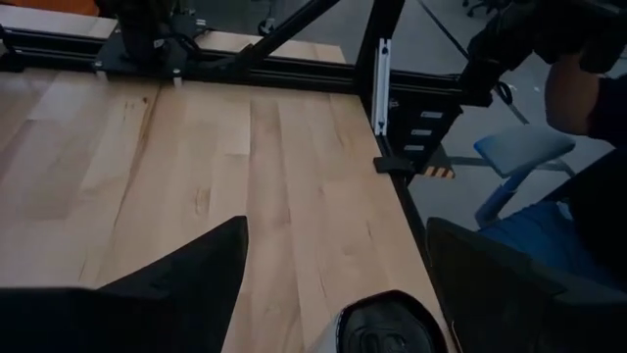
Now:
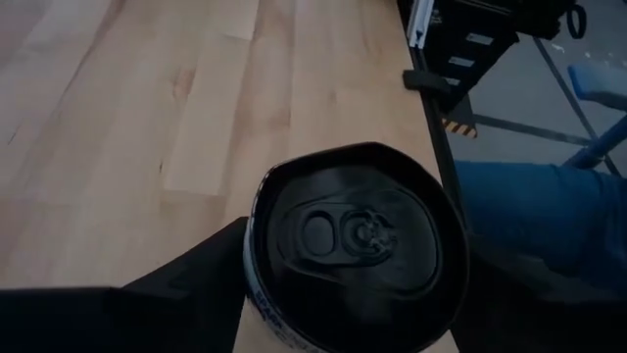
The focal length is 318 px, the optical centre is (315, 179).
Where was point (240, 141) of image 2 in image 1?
[254, 243]
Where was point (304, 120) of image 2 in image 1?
[301, 215]
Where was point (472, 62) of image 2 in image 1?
[430, 131]
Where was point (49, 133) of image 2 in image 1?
[108, 262]
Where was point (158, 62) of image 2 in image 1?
[181, 187]
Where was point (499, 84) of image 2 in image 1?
[465, 126]
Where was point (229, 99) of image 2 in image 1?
[240, 208]
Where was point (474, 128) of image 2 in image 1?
[451, 169]
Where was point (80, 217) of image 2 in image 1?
hidden
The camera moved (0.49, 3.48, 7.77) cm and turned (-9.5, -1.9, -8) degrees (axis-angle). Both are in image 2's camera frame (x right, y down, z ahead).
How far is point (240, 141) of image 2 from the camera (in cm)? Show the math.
In image 1: (254, 243)
Lens distortion: small
Corrected for the turn = (254, 243) rotated by (9.5, 1.9, 8) degrees = (261, 181)
Shift in y = 181 - 141 = 40 px
Pixels from centre = 181 - 179 = 2 px
Depth = (focal length * move down - pixels from centre * move ahead) / shift = (318 * 3.48 - 2 * 7.77) / 40 = (1106.64 - 15.54) / 40 = 1091.1 / 40 = 27.3 cm
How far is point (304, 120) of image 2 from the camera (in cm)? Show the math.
In image 1: (301, 215)
Lens distortion: small
Corrected for the turn = (301, 215) rotated by (9.5, 1.9, 8) degrees = (310, 161)
Shift in y = 161 - 120 = 41 px
Pixels from centre = 161 - 179 = -18 px
Depth = (focal length * move down - pixels from centre * move ahead) / shift = (318 * 3.48 - (-18) * 7.77) / 41 = (1106.64 - (-139.86)) / 41 = 1246.5 / 41 = 30.4 cm
